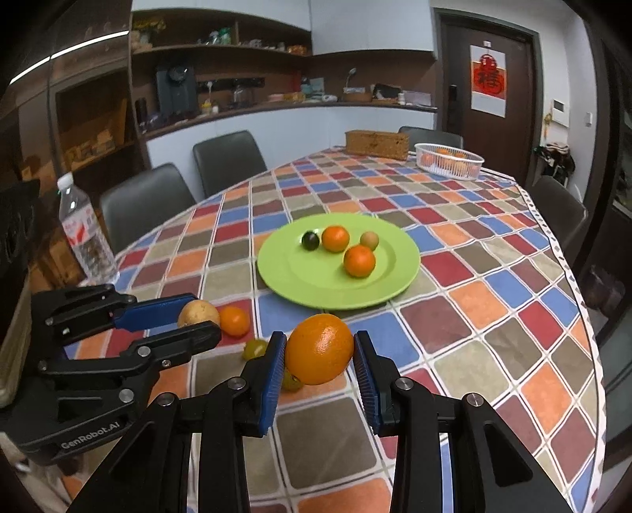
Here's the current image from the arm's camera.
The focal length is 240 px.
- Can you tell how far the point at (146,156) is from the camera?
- 76.3 cm.
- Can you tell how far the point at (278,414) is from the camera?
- 17.5 cm.
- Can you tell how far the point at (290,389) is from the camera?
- 18.8 cm.
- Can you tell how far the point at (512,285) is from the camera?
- 27.2 cm.
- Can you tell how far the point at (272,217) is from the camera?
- 46.4 cm.
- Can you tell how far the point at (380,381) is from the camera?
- 8.1 cm.
